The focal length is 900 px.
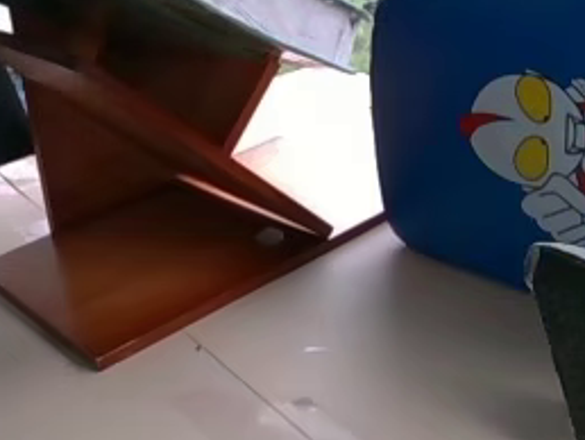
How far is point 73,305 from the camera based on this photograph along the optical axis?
0.516 metres

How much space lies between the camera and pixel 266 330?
48.7 centimetres

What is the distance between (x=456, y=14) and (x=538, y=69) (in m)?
0.052

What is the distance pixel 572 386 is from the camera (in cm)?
10.1

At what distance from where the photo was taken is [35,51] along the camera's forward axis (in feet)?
1.548

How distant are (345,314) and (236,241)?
0.102 meters

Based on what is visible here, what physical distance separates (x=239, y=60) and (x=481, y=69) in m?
0.131

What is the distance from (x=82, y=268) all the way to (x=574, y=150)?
287 mm

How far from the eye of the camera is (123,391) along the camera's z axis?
0.453 m

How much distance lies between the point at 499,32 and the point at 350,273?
6.21 inches

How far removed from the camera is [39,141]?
577mm

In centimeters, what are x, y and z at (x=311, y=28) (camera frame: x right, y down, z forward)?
(0.8, -9.0, 42.7)

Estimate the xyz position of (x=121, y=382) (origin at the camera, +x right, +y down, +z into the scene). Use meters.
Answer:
(-0.088, 0.084, 0.460)

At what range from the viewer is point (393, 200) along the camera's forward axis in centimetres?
54.1

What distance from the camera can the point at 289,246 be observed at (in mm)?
556

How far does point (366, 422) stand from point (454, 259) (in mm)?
137

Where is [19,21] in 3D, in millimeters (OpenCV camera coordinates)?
(-165, -121, 525)

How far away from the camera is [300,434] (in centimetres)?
41.3
